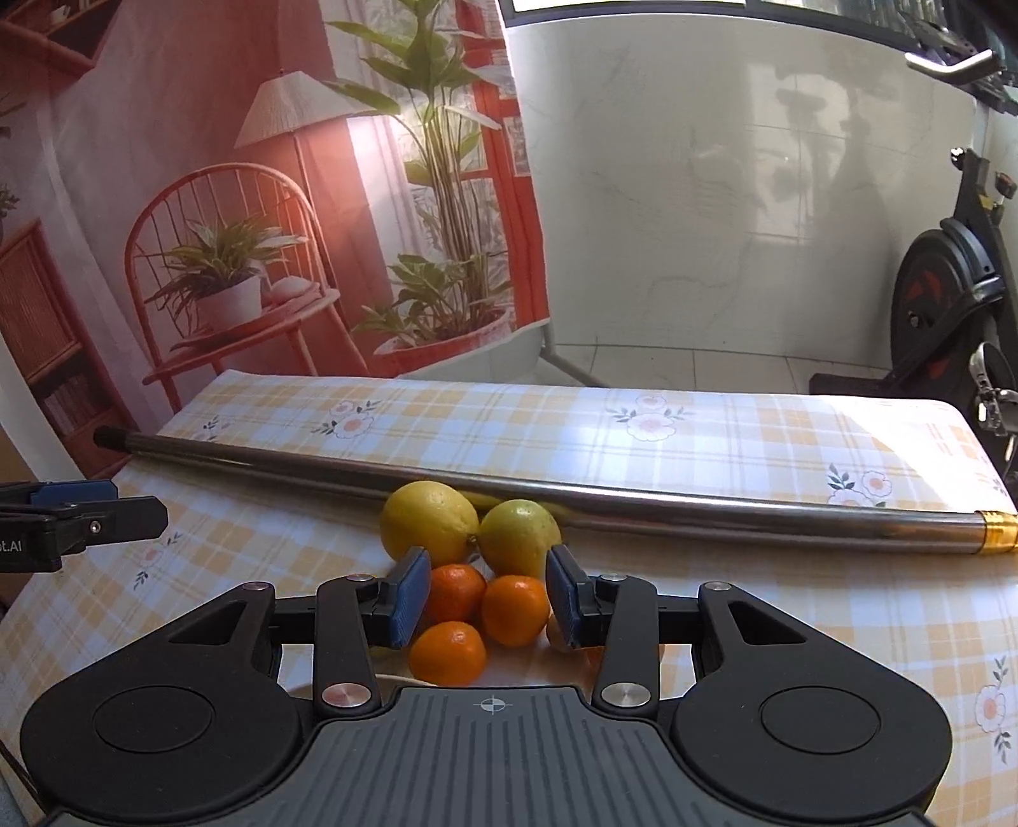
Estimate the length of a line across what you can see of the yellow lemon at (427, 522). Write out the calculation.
Real size ≈ 5.7 cm
Opposite edges: (381, 514), (477, 532)
Apparent size = √((477 − 381)² + (532 − 514)²) = 98 px
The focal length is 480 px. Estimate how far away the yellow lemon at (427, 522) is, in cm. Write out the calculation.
Distance = focal length × real size / apparent size = 480 × 5.7 / 98 = 27.9 cm
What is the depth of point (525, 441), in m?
0.369
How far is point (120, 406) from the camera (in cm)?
77.7
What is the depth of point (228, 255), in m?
0.759
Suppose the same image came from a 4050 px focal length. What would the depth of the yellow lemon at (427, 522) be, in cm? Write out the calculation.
Distance = focal length × real size / apparent size = 4050 × 5.7 / 98 = 235.6 cm
